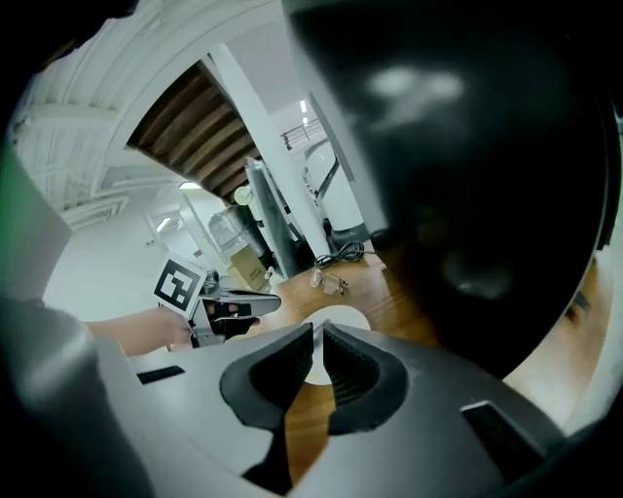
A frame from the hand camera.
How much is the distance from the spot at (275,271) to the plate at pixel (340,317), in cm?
Around 231 centimetres.
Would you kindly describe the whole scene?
The fisheye view looks past a gripper's two dark fingers to a wooden tabletop with a white round object, some small clear items and a black cable. A large, glossy black object fills much of the right side, while on the left a hand holds a device with a black-and-white square marker. Behind them is an indoor space with white walls, a white beamed ceiling and a section of brown slats.
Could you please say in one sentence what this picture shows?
A wide-angle view from a gripper shows its dark jaws over a white round object on a wooden table, with a large dark object on the right and a hand holding a device with a square black-and-white marker on the left.
